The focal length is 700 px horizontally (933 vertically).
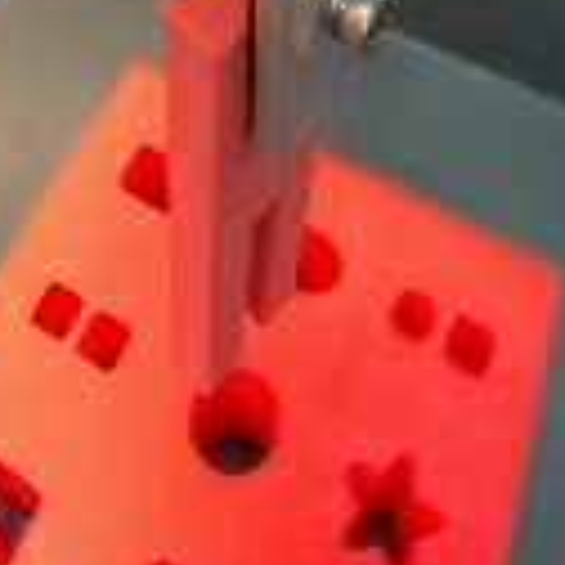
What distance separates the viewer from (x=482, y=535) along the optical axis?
27.4 cm

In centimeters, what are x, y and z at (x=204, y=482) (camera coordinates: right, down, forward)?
(-3.1, 5.8, 27.4)

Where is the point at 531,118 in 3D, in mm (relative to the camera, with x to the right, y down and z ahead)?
(149, -75, 434)

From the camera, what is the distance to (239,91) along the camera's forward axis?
0.134 meters

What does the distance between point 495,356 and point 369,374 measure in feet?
0.177

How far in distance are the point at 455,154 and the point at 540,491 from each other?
0.152 meters

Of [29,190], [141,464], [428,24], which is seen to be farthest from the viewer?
[428,24]

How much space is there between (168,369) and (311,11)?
0.639ft

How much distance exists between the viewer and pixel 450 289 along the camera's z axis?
12.58 inches

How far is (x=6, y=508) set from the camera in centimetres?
30.3

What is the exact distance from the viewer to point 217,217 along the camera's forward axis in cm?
15.2

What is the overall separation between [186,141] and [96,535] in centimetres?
16.1

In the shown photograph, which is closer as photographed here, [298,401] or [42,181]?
[298,401]

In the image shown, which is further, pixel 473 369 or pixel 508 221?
pixel 508 221

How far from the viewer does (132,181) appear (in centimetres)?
34.4

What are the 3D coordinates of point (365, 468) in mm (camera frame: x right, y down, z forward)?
(32, 54, 283)

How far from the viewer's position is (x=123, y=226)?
0.321 metres

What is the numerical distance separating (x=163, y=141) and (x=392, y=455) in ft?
0.515

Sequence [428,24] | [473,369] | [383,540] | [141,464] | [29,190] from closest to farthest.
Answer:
1. [141,464]
2. [383,540]
3. [473,369]
4. [29,190]
5. [428,24]

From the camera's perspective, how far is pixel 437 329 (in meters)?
0.311

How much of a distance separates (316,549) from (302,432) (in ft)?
0.115

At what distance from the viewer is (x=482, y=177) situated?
1.353 feet

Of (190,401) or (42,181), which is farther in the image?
(42,181)
